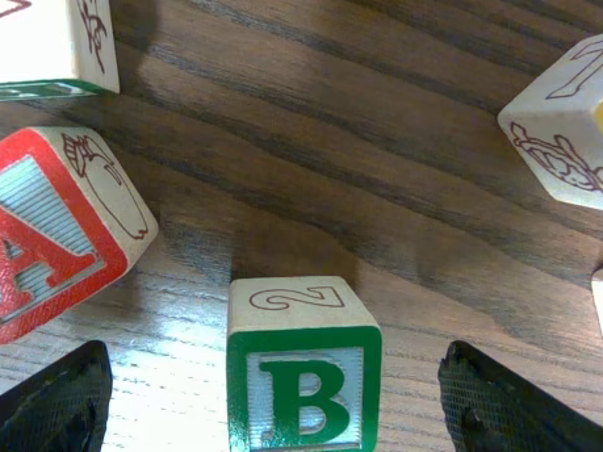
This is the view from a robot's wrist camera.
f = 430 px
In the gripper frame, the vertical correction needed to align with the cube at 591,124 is 2 inches up.
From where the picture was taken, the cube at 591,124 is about 3 inches away.
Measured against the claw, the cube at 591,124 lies right.
